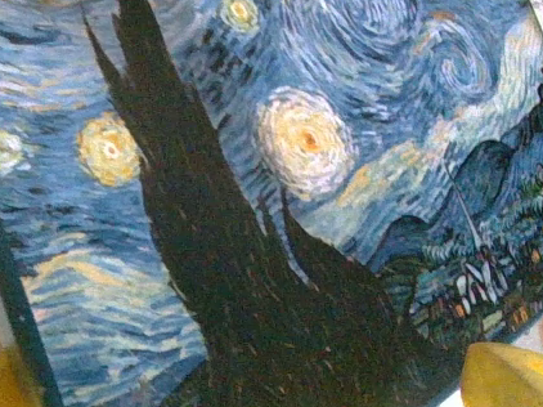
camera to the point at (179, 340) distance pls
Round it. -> About 8 cm.
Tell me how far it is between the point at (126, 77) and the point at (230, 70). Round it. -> About 2 cm.
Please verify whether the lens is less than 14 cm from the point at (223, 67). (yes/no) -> Yes.
